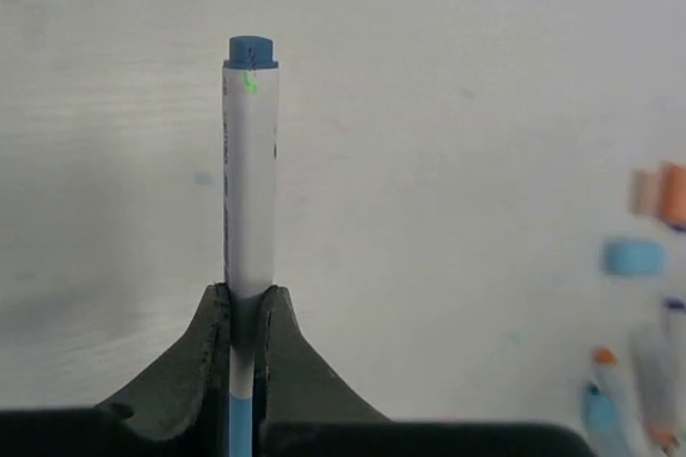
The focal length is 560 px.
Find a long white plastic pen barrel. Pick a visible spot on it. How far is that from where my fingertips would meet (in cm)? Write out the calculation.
Where the fingertips would meet: at (254, 291), depth ≈ 14.8 cm
Long white plastic pen barrel: at (249, 69), depth ≈ 11.1 cm
Forward = object depth − fingertip depth = 11.1 − 14.8 = -3.7 cm
Right of the fingertips ≈ 0.1 cm
Down from the fingertips ≈ -5.0 cm
Distance = √(forward² + right² + down²) = √((-3.7)² + 0.1² + (-5.0)²) = 6.2 cm
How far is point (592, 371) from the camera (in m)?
0.36
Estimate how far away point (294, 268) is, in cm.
25.0
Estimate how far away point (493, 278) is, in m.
0.31
